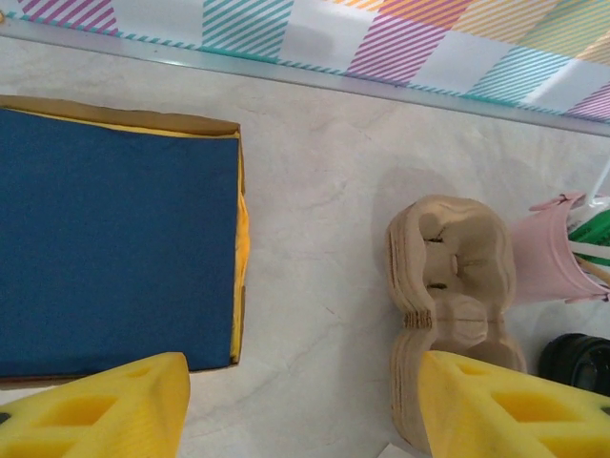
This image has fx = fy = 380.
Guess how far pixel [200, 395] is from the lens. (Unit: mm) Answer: approx. 314 millimeters
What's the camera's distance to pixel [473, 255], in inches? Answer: approx. 13.8 inches
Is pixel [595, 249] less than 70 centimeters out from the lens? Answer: yep
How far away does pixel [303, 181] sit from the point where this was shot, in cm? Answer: approx. 39.7 centimeters
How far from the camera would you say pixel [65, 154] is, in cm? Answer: approx. 30.3 centimeters
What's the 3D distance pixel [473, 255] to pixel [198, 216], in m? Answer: approx. 0.254 meters
